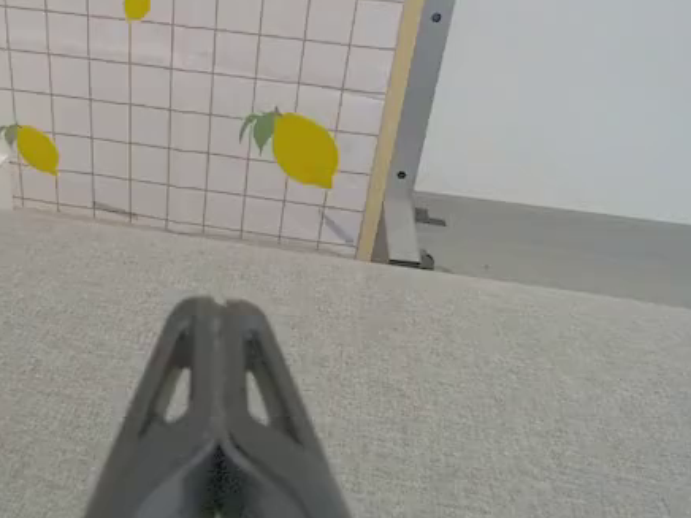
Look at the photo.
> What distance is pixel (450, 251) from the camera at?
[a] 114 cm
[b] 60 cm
[a] 114 cm
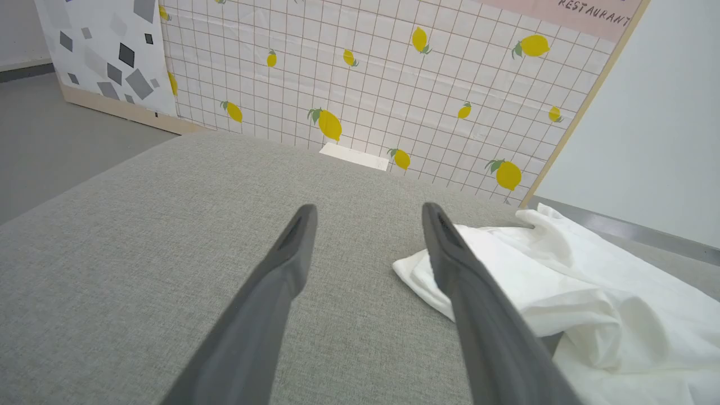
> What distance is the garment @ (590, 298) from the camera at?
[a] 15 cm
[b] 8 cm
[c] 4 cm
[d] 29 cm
[a] 15 cm
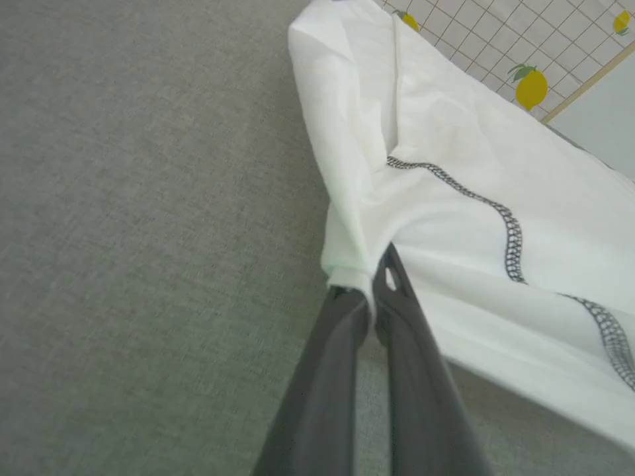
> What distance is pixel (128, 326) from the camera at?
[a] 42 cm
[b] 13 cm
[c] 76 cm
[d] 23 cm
[b] 13 cm
